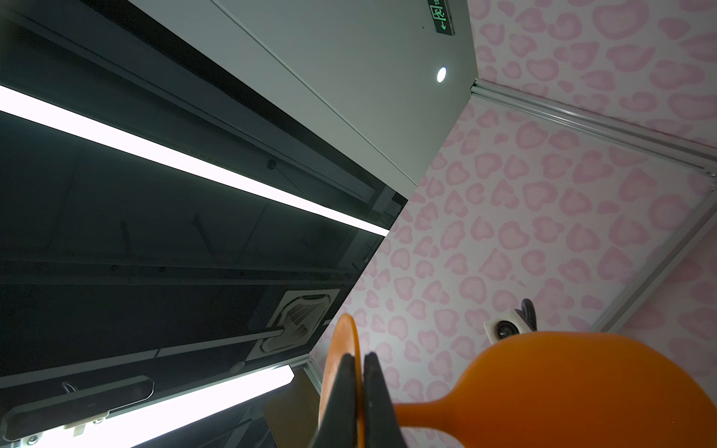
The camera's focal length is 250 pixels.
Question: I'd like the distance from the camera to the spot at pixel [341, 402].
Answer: 6.9cm

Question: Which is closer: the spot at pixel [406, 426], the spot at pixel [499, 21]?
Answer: The spot at pixel [406, 426]

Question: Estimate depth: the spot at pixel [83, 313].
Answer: 187.3cm

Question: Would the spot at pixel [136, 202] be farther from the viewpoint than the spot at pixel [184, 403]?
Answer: Yes

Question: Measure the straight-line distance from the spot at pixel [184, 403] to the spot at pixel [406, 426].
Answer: 69.0cm

